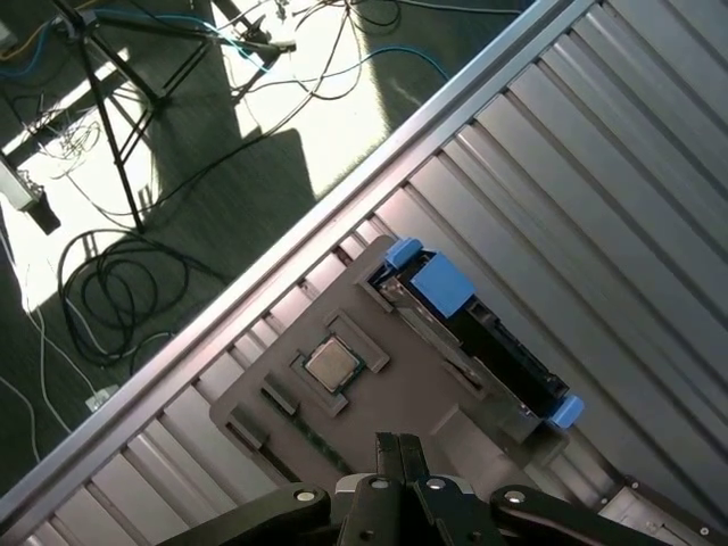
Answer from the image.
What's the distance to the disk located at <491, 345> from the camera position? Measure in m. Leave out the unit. 0.221
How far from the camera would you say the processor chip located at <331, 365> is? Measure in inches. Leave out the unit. 13.9
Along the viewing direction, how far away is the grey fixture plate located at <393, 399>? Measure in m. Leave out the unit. 0.364
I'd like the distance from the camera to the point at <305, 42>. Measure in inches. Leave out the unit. 48.4
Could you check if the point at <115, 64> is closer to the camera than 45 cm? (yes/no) No.
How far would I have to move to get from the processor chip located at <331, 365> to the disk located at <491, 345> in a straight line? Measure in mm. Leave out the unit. 162
